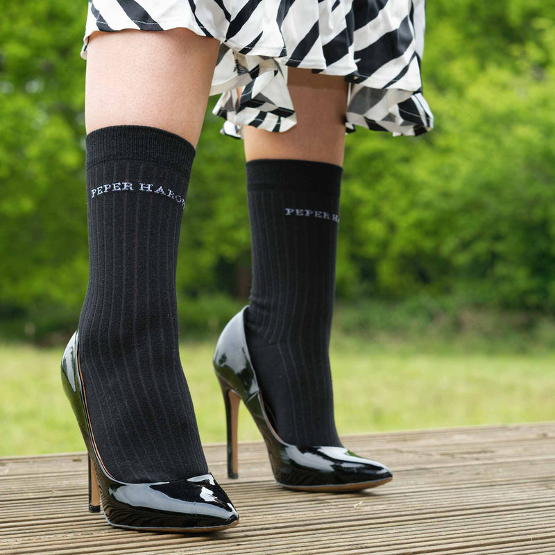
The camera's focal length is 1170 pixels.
> What's the real length of the sock cuff at [139, 147], longest dimension? [centimeters] Digits only.
9.8
> Determine the physical width of the black patent high heel shoe at [145, 497]. [centimeters] Digits only.
9.6
> Please report the distance between the lens and the sock cuff at [139, 147]. [centimeters] Digits only.
104.1
> For a 3.6 centimeters opening, is the black sock at [137, 306] narrow enough?
no
